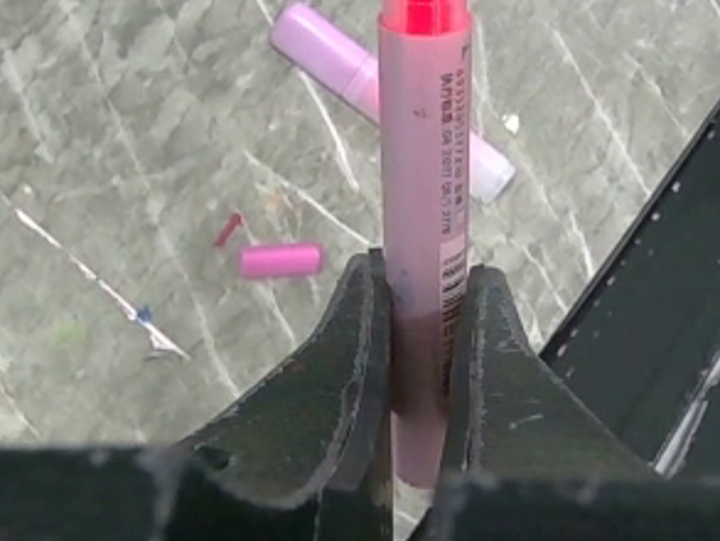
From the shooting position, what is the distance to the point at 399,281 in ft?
0.412

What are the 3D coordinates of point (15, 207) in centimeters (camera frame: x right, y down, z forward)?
(-12.6, -2.4, 37.2)

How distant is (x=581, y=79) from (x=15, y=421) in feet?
0.920

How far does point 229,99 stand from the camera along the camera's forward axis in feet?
1.320

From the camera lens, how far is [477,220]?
16.33 inches

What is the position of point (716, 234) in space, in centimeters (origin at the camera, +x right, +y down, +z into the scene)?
(16.8, -1.6, 43.9)

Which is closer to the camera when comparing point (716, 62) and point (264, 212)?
point (264, 212)

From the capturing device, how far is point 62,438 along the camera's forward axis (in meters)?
0.356

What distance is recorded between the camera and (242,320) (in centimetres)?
38.1

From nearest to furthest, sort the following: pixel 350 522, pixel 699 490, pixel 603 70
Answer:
pixel 699 490, pixel 350 522, pixel 603 70

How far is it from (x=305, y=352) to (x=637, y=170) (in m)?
0.367

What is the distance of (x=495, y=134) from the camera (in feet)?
1.404

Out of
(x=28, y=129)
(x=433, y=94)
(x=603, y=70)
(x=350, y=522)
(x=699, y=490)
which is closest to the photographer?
(x=699, y=490)

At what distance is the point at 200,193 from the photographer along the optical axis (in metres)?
0.390

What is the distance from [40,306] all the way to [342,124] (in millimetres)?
138

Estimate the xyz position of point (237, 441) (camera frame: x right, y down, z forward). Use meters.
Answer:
(-0.010, 0.014, 0.084)

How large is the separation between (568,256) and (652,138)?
0.080m

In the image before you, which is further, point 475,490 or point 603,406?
point 603,406

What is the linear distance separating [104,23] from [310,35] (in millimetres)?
83

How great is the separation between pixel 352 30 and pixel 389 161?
321 millimetres

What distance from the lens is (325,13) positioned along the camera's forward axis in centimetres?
42.3

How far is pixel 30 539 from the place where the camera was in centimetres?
3.5

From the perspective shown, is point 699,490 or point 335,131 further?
point 335,131
